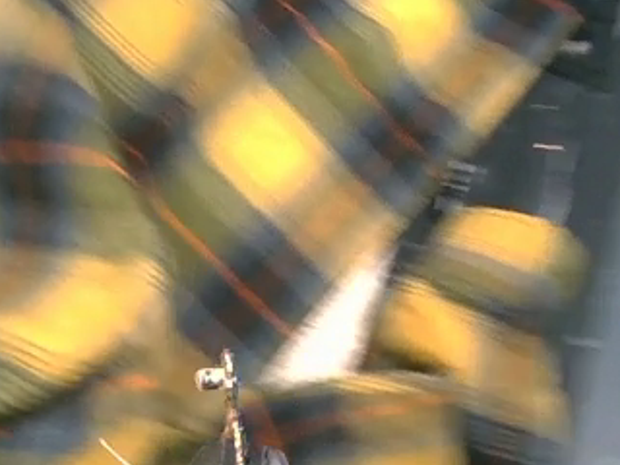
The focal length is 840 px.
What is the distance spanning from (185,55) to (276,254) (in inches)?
4.46

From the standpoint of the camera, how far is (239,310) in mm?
421

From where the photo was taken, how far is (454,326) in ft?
1.39

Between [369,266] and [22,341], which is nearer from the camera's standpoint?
[22,341]

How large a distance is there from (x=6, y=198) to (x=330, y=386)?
0.17 meters

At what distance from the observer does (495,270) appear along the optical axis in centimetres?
44.0

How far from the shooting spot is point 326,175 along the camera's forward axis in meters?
0.46

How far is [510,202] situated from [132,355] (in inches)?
11.42

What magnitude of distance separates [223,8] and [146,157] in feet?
0.31

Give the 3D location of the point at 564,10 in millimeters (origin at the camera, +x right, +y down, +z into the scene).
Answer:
(158, -136, 541)

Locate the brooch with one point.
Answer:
(216, 376)

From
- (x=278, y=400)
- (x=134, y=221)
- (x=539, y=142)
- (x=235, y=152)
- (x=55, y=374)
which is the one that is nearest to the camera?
(x=55, y=374)

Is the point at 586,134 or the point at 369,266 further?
the point at 586,134

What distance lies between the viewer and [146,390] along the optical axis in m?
0.27

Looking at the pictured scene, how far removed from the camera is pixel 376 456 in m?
0.40

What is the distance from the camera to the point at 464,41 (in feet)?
1.71

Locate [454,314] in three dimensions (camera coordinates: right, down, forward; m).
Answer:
(0.074, 0.043, 0.428)

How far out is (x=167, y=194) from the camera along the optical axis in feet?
1.39
